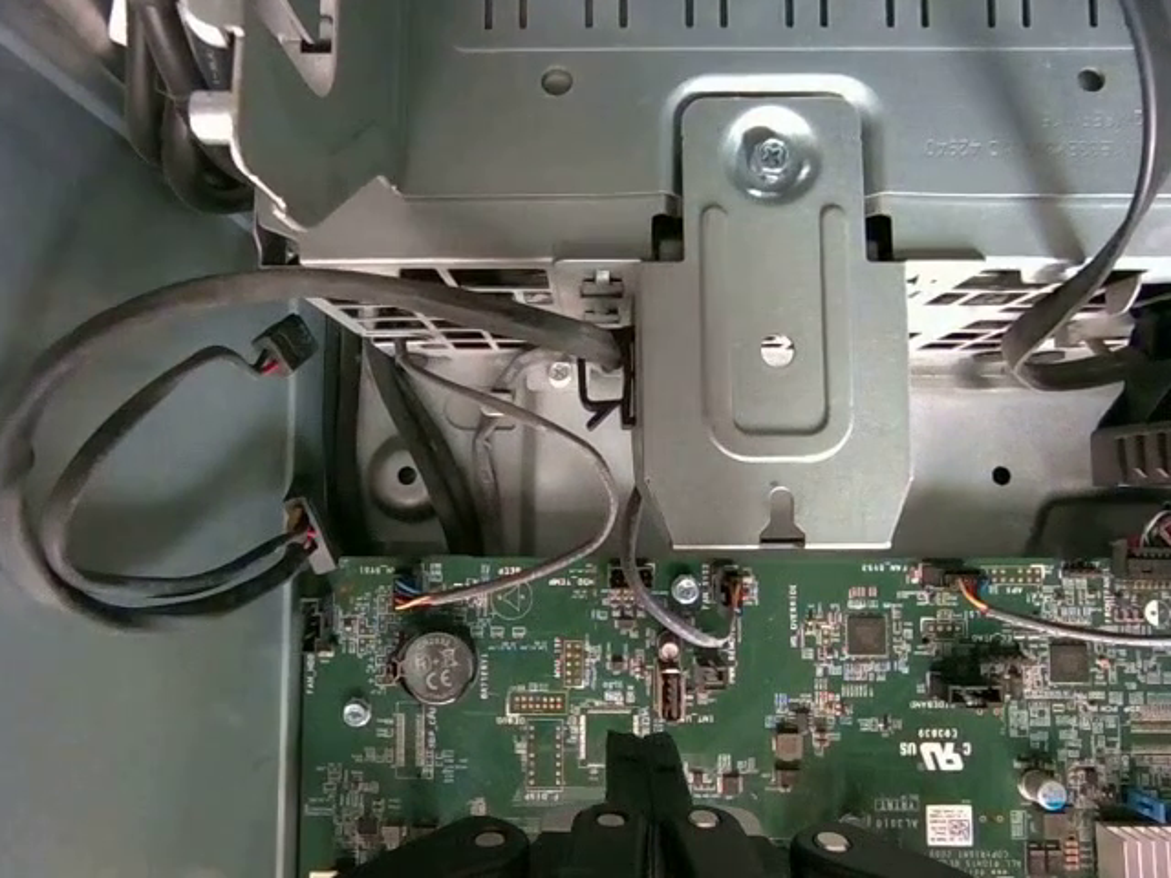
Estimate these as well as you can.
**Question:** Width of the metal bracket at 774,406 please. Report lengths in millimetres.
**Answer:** ~49 mm.

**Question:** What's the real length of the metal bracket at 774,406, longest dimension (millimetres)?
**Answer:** ~81 mm.

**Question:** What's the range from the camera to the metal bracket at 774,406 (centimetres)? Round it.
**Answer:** ~13 cm.

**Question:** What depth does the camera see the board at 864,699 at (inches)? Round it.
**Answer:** ~8 in.

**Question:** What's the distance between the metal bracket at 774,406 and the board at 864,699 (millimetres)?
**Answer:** ~119 mm.

